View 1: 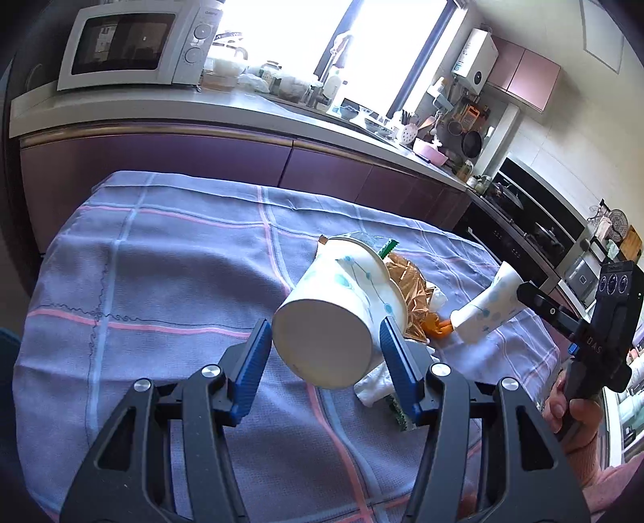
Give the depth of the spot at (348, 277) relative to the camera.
0.128 m

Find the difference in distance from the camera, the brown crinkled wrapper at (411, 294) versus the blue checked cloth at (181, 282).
0.070 m

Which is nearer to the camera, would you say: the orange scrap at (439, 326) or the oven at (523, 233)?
the orange scrap

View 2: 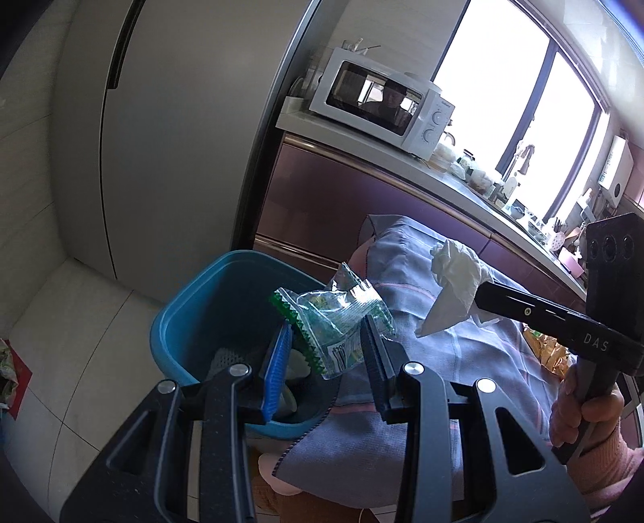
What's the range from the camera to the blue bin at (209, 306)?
0.292 m

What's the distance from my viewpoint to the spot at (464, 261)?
0.124 m

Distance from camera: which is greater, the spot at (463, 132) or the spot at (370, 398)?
the spot at (463, 132)

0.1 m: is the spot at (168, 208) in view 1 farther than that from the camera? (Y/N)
Y

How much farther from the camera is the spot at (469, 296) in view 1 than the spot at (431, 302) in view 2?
0.118 m

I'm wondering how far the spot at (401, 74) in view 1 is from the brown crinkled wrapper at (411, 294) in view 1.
1.792 m

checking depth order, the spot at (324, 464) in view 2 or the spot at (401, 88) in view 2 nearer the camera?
the spot at (324, 464) in view 2

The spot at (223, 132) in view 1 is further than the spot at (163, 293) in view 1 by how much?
0.302 m

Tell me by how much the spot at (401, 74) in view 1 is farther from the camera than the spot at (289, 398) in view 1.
1.179 m

